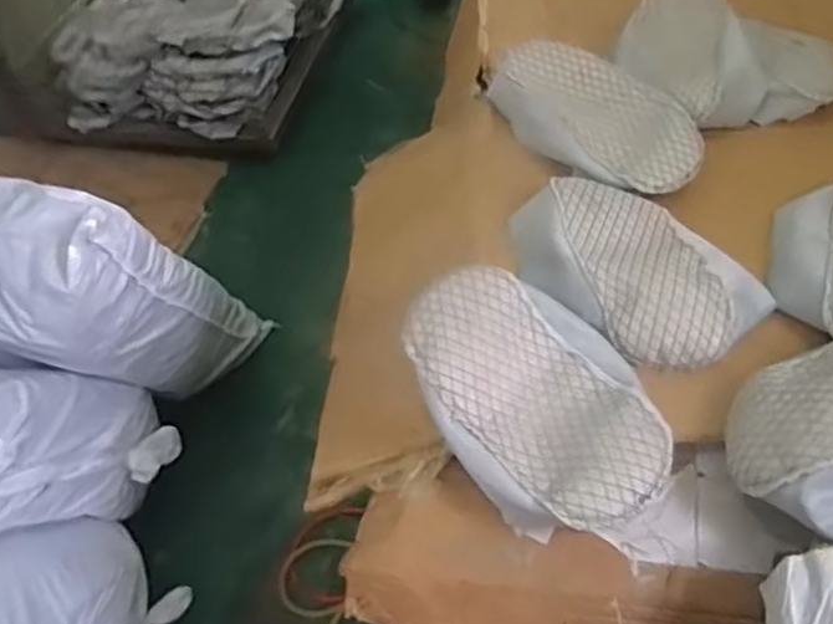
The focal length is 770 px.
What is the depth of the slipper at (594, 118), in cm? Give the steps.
Edge pixels: (493, 71), (699, 169)
True span parallel to the image plane: about 32.3 cm
Span in pixels = sqrt((699 - 493)^2 + (169 - 71)^2) = 228 px
Depth = focal length * true span / span in pixels = 770 * 32.3 / 228 = 109.1 cm
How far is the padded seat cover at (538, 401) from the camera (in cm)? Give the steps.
Edge pixels: (434, 281), (634, 518)
True span parallel to the image plane: about 32.3 cm
Span in pixels = sqrt((634 - 434)^2 + (518 - 281)^2) = 310 px
Depth = focal length * true span / span in pixels = 770 * 32.3 / 310 = 80.2 cm
